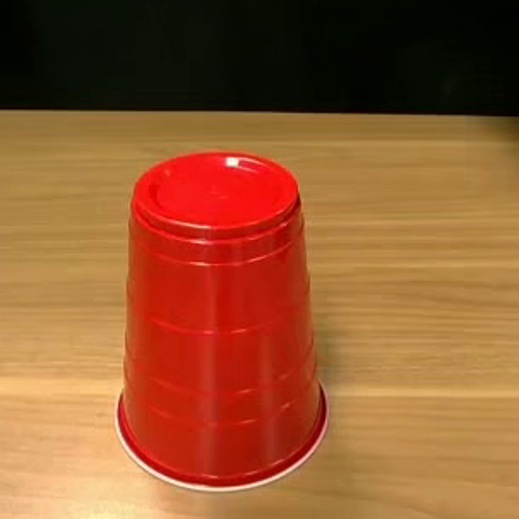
Actual length of the red plastic cup seen at <223, 411>, please. 13.7cm
How much jaw opening does the red plastic cup seen at <223, 411> require? 7.5cm
